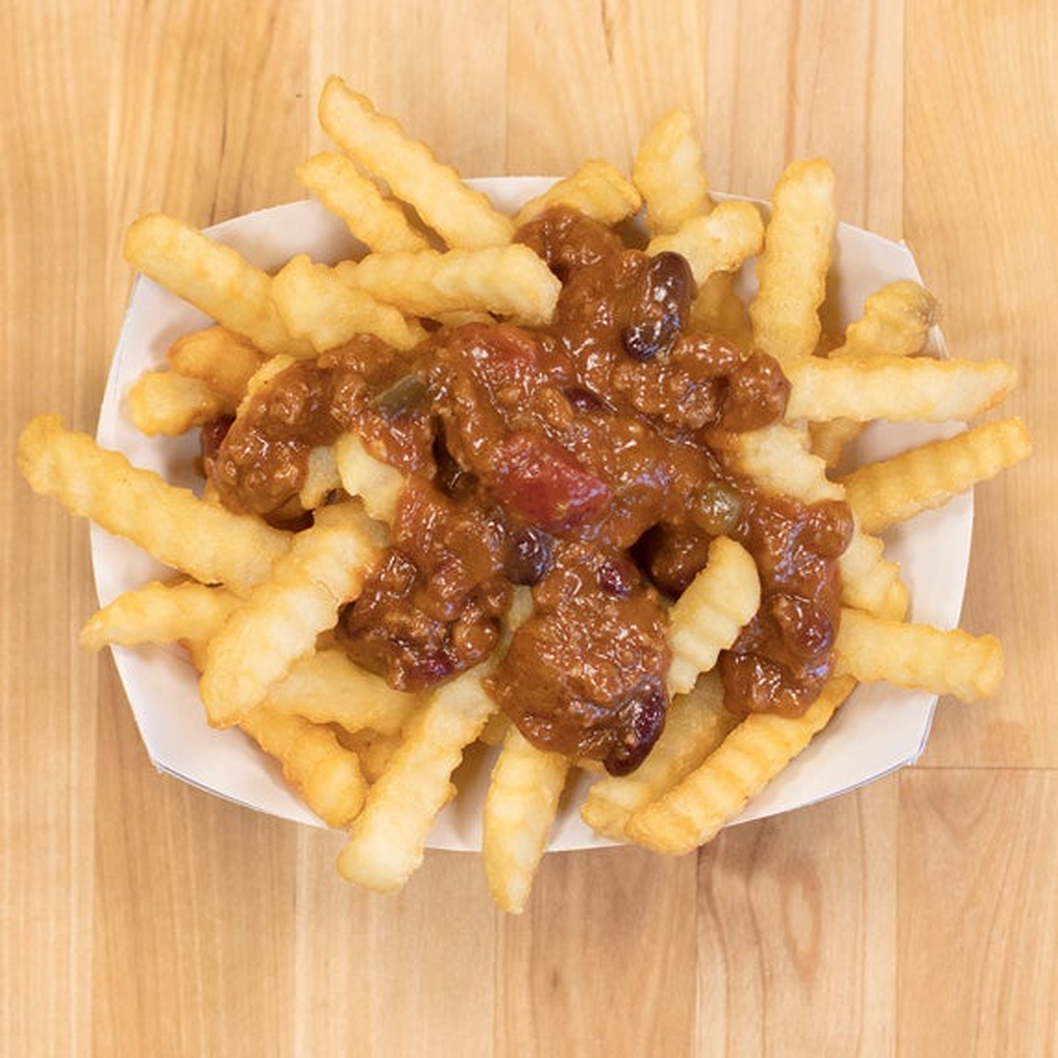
the diced tomato piece near (548, 483) depth value: 41.2 centimetres
width of the golden french fry near (148, 507) in scene: 1.3 centimetres
width (the diced tomato piece near (548, 483)): 1.5 centimetres
the golden french fry near (148, 507) estimated length: 5.4 centimetres
